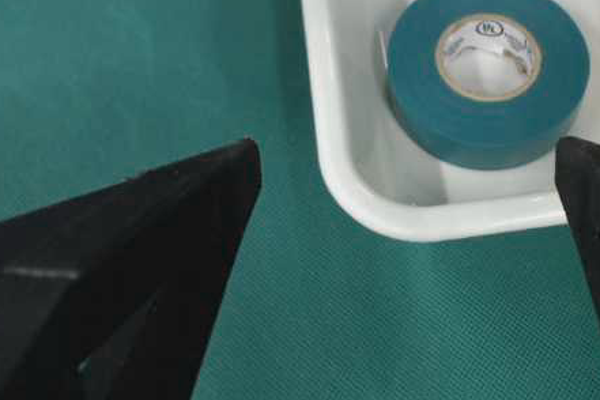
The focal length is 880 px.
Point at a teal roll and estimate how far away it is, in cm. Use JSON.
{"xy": [474, 128], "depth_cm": 29.7}
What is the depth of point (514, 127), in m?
0.297
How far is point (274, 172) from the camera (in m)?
0.310
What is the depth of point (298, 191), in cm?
30.6
